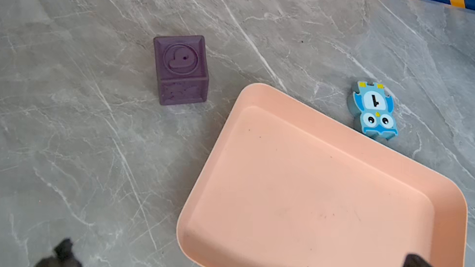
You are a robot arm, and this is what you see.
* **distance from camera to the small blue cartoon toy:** 41.1 centimeters
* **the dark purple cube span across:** 5.3 centimeters
